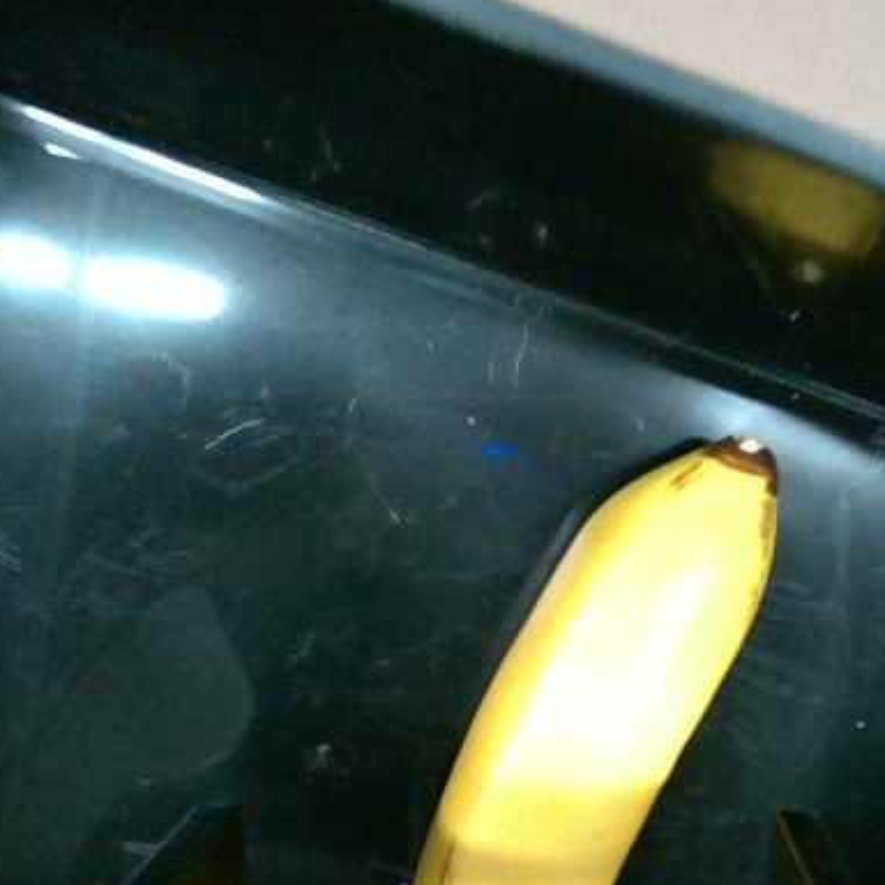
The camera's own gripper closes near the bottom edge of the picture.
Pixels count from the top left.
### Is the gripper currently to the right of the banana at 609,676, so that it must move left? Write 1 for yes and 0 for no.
0

